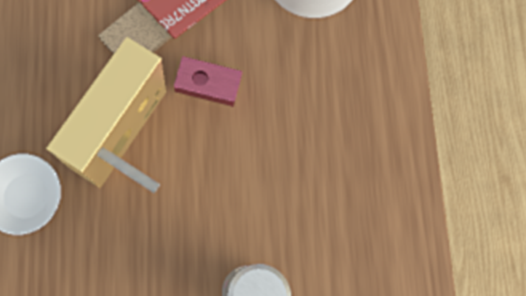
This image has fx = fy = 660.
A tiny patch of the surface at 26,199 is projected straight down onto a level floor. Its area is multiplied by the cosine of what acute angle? Roughly 0°
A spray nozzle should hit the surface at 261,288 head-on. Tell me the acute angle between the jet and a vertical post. Roughly 0°
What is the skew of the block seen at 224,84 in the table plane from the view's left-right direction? Roughly 13°
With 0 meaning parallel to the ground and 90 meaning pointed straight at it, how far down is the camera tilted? Roughly 78°
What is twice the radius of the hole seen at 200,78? Roughly 0.018 m
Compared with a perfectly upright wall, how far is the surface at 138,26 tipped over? Roughly 90°
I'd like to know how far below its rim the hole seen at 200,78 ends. Roughly 0.012 m
